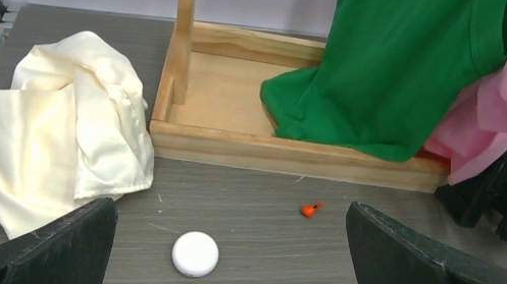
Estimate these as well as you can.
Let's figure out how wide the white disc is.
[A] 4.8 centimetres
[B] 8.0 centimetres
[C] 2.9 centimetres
A
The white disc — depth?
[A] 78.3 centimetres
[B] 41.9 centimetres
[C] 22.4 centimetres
B
